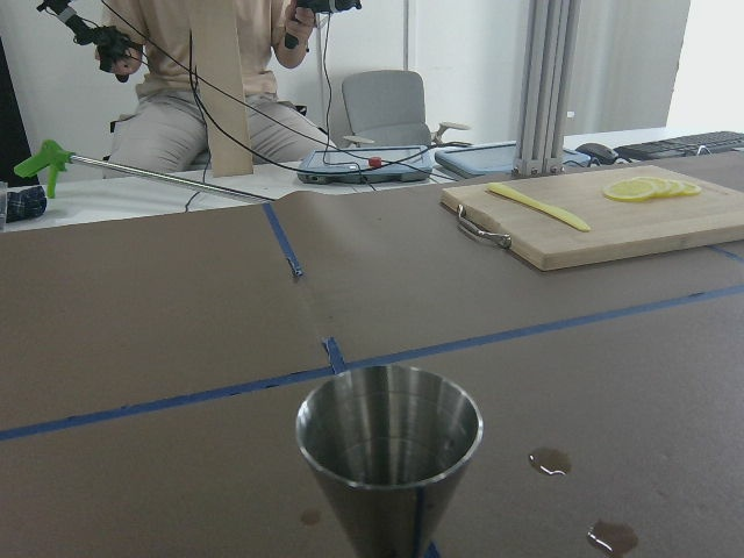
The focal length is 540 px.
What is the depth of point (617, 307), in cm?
42.7
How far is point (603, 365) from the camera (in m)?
0.357
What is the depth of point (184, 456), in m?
0.293
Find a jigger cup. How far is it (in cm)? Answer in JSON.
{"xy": [388, 435], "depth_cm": 16.2}
